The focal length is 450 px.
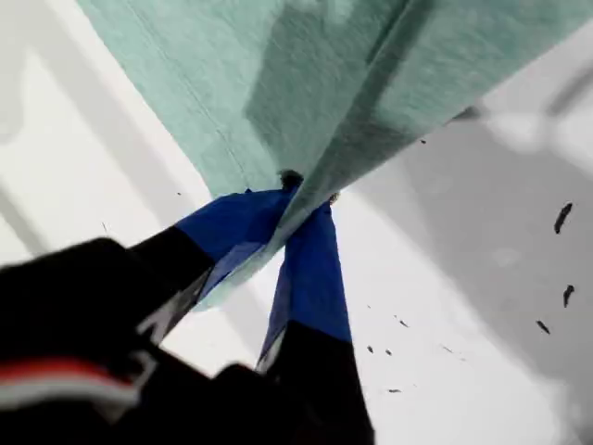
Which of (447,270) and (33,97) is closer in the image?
(447,270)

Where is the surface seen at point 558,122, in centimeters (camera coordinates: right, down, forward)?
(7.8, -3.0, 13.6)

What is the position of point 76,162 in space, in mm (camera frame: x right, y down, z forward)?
(-128, -35, 269)

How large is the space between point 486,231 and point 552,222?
20 millimetres

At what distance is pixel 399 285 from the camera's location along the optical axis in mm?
193

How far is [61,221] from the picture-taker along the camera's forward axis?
12.20 inches

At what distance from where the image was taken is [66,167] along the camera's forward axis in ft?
0.901

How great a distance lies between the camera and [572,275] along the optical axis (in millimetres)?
159

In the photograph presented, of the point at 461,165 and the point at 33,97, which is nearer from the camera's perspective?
the point at 461,165

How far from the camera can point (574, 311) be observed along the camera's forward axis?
16.6 centimetres

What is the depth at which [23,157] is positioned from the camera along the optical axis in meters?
0.290

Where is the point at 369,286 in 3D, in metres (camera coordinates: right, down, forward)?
(0.034, 0.028, 0.203)

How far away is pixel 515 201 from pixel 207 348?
0.217 meters

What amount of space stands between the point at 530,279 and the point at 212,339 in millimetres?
195

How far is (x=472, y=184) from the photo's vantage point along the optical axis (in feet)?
0.513

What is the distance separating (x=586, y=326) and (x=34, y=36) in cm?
27.9

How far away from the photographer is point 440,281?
0.182 meters

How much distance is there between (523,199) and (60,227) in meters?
0.288

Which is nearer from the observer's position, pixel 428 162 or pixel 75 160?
pixel 428 162

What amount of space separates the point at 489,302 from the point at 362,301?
0.056 m

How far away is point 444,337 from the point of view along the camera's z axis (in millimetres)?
198
